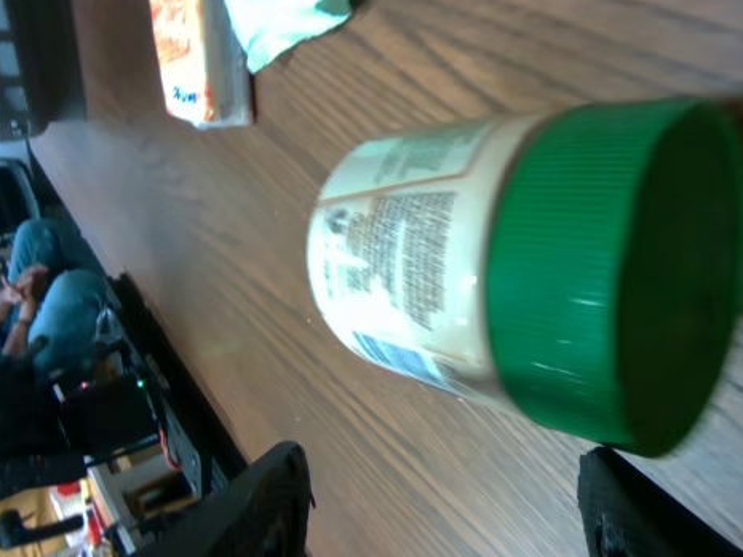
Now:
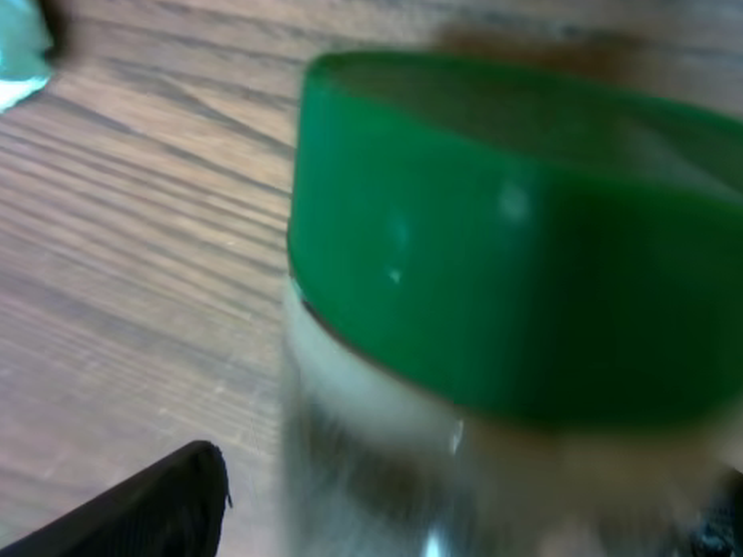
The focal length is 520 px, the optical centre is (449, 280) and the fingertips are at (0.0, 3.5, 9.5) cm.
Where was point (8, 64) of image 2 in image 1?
[327, 2]
